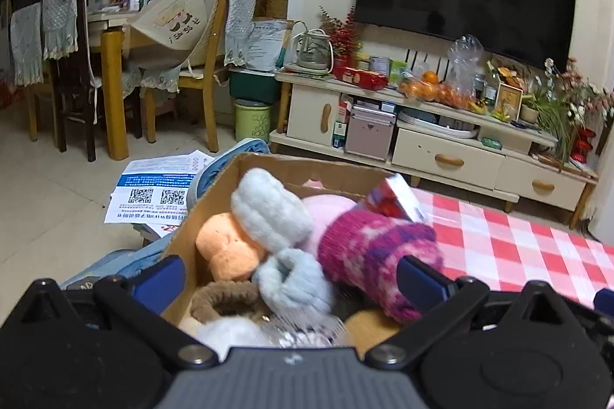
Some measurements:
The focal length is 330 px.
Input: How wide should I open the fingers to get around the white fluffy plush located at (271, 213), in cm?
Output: Approximately 5.0 centimetres.
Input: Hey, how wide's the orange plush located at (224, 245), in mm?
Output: Approximately 62 millimetres.
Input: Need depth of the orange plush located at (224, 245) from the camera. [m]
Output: Approximately 0.273 metres.
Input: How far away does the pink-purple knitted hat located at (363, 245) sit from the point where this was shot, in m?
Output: Approximately 0.209 metres.
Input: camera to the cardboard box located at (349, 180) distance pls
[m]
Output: Approximately 0.389 metres.
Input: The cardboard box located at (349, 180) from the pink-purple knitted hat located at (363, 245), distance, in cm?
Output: Approximately 18.6 centimetres.
